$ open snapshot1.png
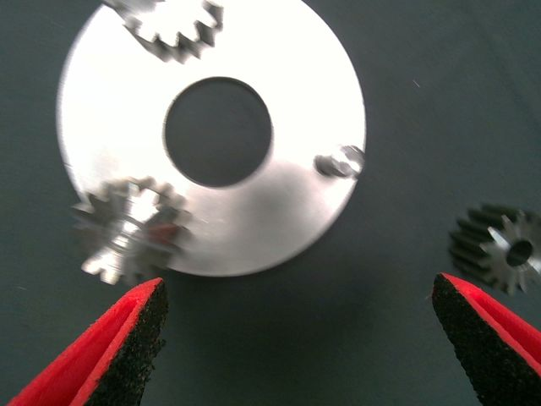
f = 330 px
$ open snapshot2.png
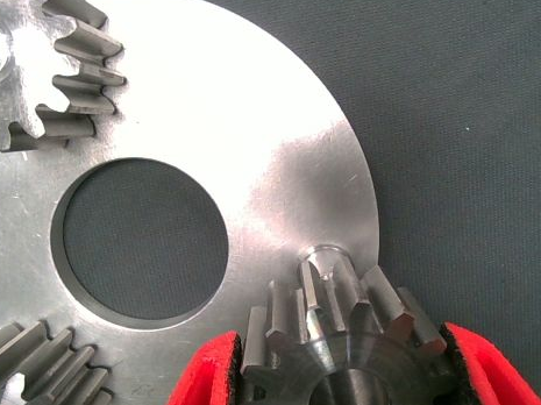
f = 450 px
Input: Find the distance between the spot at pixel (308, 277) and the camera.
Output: 4.0 in
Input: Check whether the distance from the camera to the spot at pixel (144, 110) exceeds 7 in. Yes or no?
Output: No
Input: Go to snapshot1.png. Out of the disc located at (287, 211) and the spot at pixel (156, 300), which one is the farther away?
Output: The disc located at (287, 211)
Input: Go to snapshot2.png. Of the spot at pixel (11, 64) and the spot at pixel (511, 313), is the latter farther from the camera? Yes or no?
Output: Yes
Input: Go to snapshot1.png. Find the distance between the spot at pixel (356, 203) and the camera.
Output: 6.7 in
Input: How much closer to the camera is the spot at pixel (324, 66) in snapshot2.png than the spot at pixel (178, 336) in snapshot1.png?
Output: 1.7 in
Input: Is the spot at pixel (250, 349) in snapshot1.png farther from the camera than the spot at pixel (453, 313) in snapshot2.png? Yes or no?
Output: Yes
